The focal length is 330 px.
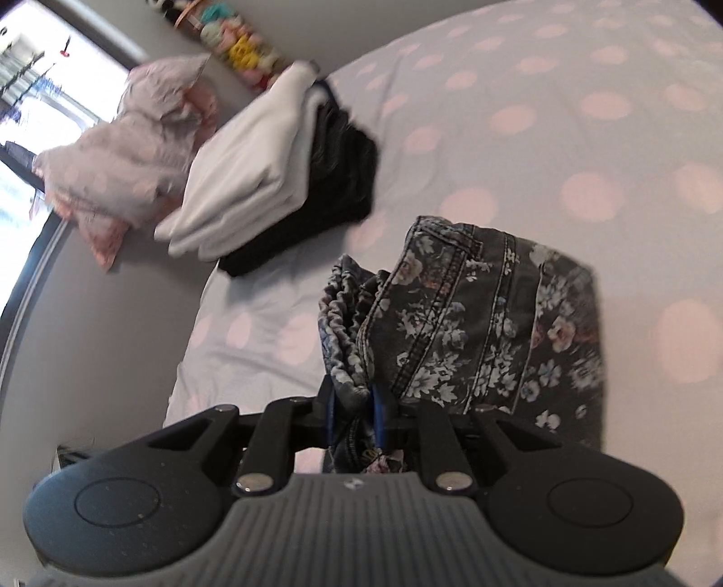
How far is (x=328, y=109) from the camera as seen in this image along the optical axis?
0.495 meters

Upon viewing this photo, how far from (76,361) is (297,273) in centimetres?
115.2

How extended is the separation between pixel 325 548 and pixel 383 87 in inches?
31.90

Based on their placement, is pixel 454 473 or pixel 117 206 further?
pixel 117 206

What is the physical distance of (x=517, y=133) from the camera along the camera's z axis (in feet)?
1.226

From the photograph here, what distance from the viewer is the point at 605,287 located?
24.3cm

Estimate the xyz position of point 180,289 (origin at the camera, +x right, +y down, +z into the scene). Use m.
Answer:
(-0.776, -0.059, 1.368)

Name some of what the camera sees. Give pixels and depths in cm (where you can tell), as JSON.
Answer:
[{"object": "crumpled pink pillow", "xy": [131, 167], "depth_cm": 92.2}, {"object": "garment", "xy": [488, 325]}]

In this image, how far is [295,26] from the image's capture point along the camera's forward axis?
4.582ft

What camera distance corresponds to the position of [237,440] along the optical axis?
8.0 centimetres

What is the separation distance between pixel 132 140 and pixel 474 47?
1.233 metres

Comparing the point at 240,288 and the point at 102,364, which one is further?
the point at 102,364

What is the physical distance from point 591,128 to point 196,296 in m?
1.537

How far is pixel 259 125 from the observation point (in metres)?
0.428

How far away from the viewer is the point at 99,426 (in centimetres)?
102.8

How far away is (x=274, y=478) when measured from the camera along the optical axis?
0.056 meters

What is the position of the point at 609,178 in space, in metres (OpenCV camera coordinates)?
(0.285, -0.138, 0.272)

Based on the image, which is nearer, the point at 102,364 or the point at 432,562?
the point at 432,562
